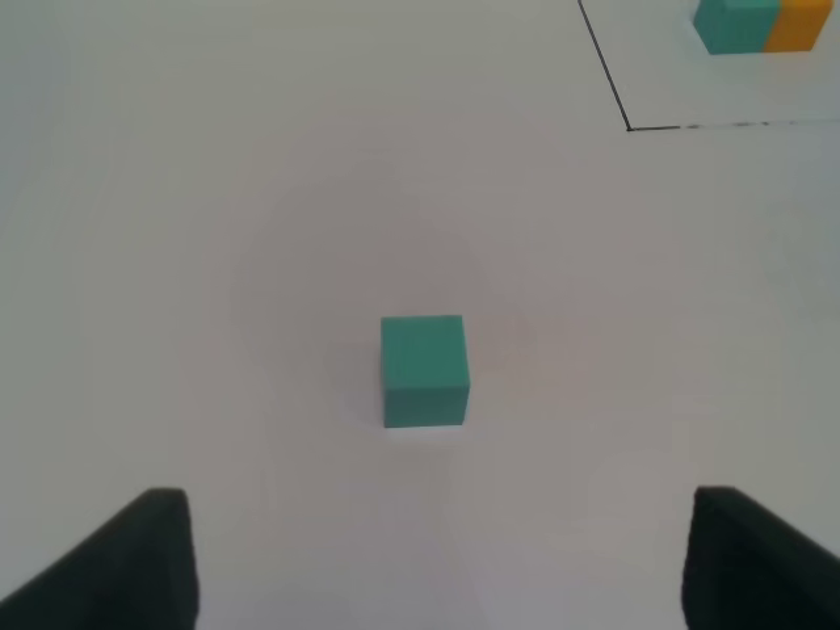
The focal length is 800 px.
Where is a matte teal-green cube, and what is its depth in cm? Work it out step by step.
Position in the image: (424, 368)
Edges: (423, 317), (427, 426)
Apparent size = √((427 - 423)² + (426 - 317)²) = 109 px
Actual size ≈ 4.9 cm
Depth = focal length · actual size / apparent size = 800 · 4.9 / 109 = 36.0 cm
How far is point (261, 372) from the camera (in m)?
0.374
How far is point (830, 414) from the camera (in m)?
0.365
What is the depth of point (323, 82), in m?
0.500
